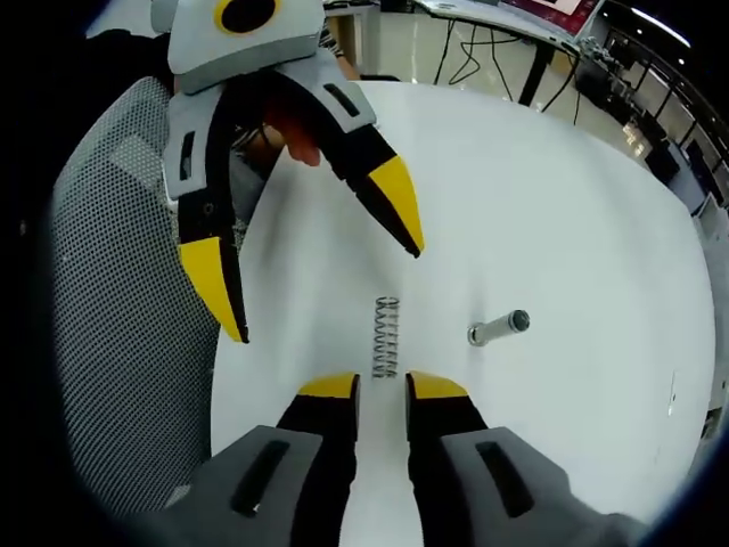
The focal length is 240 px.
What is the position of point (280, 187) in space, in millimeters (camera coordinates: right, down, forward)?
(-88, -80, 211)

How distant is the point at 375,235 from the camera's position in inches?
7.23

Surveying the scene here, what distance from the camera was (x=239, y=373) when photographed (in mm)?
146

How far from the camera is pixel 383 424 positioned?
0.13 meters

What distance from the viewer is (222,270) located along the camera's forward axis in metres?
0.08

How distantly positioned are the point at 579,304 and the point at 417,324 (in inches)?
5.95

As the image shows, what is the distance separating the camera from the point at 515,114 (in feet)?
0.85

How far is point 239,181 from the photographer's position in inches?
7.73

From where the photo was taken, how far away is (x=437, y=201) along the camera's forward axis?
0.19 meters

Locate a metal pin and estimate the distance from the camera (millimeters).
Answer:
[498,328], 111 millimeters

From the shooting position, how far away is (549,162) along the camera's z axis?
0.718 ft

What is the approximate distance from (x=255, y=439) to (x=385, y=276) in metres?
0.14

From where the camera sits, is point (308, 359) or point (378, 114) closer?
point (308, 359)

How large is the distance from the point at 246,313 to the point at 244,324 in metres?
0.08

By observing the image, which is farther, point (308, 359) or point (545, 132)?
point (545, 132)

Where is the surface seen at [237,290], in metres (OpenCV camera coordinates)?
(-0.058, 0.008, 0.092)

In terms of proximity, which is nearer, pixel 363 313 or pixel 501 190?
pixel 363 313

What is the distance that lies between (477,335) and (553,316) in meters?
0.08
